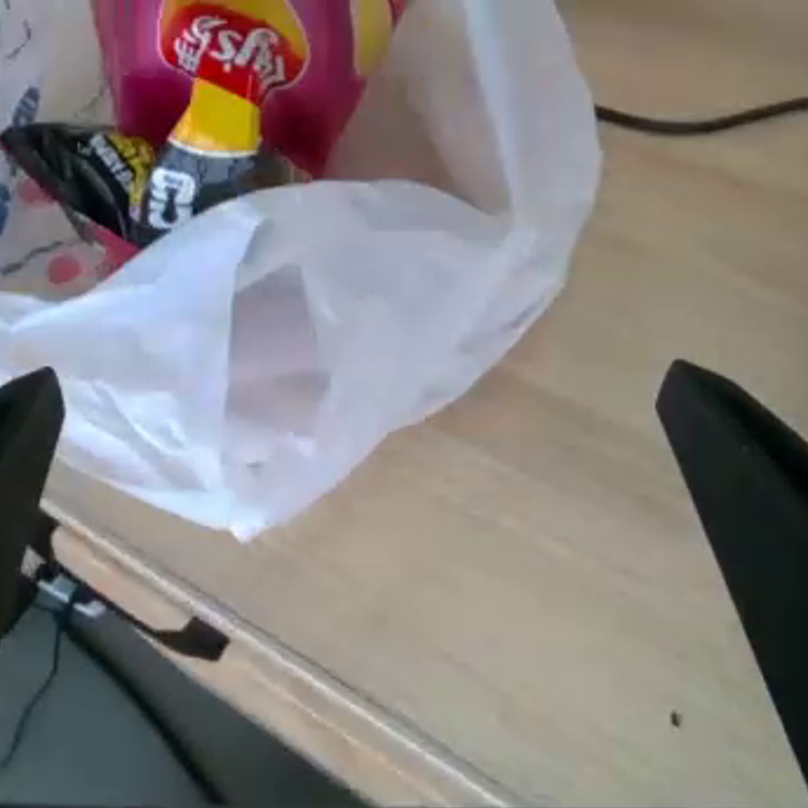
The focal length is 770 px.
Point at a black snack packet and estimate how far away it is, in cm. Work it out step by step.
Position in the image: (85, 163)
Endpoints: (61, 202), (98, 128)
Apparent size = √((98 - 61)² + (202 - 128)²) = 83 px
Actual size ≈ 3.1 cm
Depth = focal length × actual size / apparent size = 770 × 3.1 / 83 = 28.8 cm
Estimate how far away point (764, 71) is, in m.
0.392
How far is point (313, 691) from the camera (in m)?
0.268
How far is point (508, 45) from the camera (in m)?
0.275
